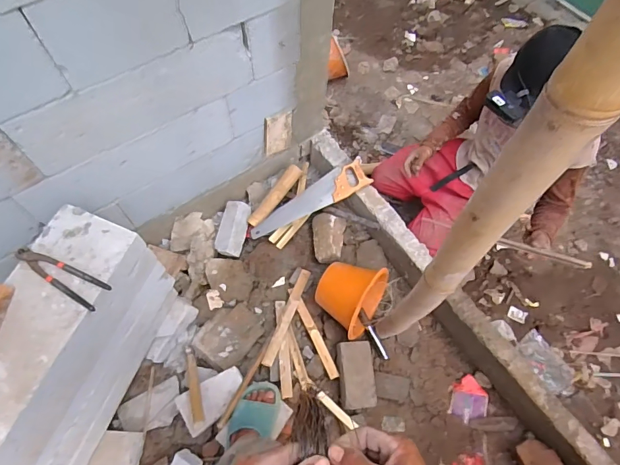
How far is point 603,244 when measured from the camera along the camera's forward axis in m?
1.750

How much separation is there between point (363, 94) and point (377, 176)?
66.0 centimetres

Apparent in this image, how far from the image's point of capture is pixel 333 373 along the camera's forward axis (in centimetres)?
134.4

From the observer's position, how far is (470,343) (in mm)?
1386

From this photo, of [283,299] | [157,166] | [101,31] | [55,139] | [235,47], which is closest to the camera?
[101,31]

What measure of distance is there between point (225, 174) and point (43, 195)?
0.556 m

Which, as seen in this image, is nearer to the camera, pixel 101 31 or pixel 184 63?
pixel 101 31

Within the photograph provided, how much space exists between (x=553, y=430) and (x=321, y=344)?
72.2 cm

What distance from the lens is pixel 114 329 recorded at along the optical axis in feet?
3.334

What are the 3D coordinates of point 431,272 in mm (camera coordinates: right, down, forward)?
(210, 69, 717)

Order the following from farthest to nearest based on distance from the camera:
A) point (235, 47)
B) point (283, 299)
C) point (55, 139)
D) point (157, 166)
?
1. point (283, 299)
2. point (157, 166)
3. point (235, 47)
4. point (55, 139)

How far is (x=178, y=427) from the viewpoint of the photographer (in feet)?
4.182

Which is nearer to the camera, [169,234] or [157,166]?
[157,166]

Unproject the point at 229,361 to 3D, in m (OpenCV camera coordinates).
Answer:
(-0.260, 0.419, 1.346)

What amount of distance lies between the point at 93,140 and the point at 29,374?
55.3 centimetres

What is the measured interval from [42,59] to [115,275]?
1.490ft

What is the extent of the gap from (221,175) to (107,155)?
16.30 inches

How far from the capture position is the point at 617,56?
290 millimetres

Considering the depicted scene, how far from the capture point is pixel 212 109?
1.189 m

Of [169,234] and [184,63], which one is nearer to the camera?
[184,63]

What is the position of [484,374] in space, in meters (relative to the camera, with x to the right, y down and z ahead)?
(0.575, 0.467, 1.369)

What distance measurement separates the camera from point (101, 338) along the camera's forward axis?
96.9cm

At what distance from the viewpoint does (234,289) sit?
1475mm
